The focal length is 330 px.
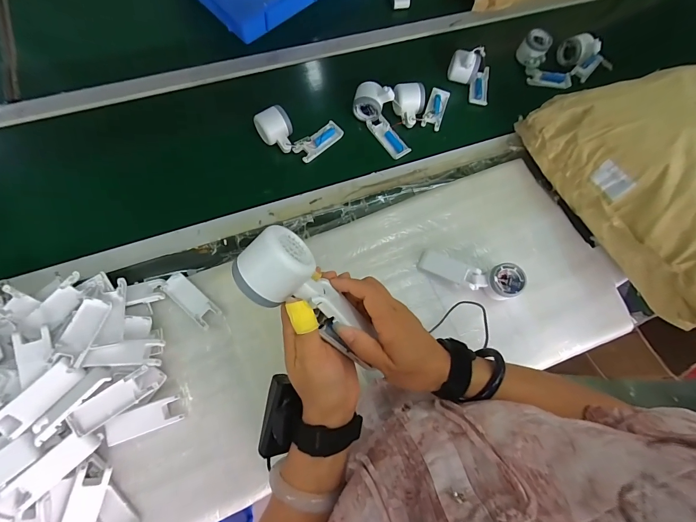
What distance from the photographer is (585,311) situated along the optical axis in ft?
1.965

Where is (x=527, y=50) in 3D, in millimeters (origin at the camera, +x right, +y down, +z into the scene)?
(400, -470, 733)

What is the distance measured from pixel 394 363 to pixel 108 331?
0.433 meters

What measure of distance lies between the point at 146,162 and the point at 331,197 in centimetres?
43.0

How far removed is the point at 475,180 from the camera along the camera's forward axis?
641 millimetres

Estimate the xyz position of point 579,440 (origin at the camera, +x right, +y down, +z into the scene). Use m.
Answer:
(0.161, 0.125, 0.228)

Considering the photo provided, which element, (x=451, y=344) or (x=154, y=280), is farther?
(x=154, y=280)

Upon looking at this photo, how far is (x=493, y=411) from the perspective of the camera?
278 millimetres

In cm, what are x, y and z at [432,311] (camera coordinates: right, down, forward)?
(14.7, 8.8, 57.2)

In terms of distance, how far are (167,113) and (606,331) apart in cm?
96.8

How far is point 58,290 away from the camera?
0.489m

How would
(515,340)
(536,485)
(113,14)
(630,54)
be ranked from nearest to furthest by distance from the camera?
(536,485)
(515,340)
(113,14)
(630,54)

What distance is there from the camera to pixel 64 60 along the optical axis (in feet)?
2.141

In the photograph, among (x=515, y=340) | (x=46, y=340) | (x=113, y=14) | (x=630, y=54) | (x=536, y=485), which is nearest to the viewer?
(x=536, y=485)

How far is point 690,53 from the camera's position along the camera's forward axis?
2.497ft

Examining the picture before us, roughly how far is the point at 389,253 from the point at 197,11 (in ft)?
2.262

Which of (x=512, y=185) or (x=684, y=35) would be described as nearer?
(x=512, y=185)

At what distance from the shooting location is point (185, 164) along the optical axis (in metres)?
0.755

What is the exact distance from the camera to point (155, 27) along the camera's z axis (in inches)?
27.86

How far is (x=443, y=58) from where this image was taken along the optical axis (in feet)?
2.483

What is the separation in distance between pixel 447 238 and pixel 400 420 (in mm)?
372

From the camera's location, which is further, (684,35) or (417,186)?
(684,35)

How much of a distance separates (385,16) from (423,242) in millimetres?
583
